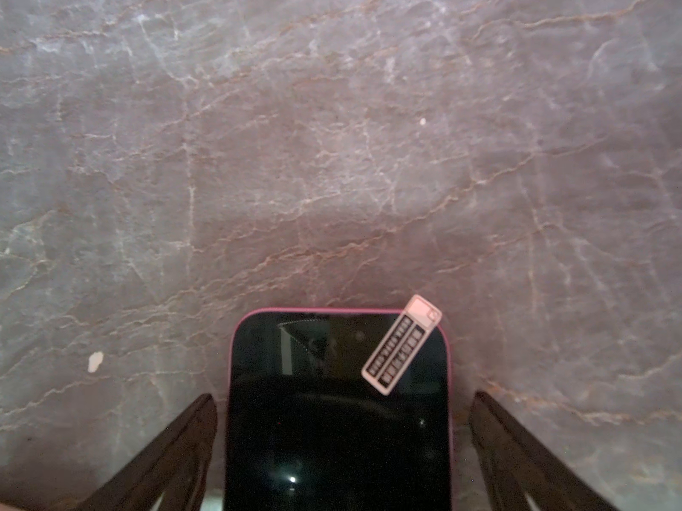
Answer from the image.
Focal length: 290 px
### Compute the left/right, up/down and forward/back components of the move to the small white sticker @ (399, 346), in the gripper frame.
Right 0.7 in, up 0.8 in, forward 0.3 in.

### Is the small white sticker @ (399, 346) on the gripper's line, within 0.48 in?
No.

